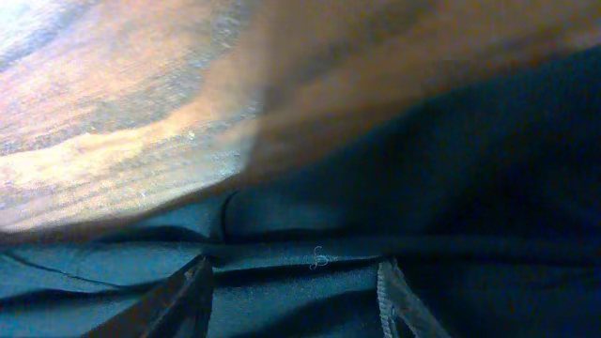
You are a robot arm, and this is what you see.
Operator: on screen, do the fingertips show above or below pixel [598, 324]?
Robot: Above.
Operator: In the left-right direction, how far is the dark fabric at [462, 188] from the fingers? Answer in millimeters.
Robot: Right 46 mm.
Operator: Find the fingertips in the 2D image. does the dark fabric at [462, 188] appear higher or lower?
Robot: Higher.
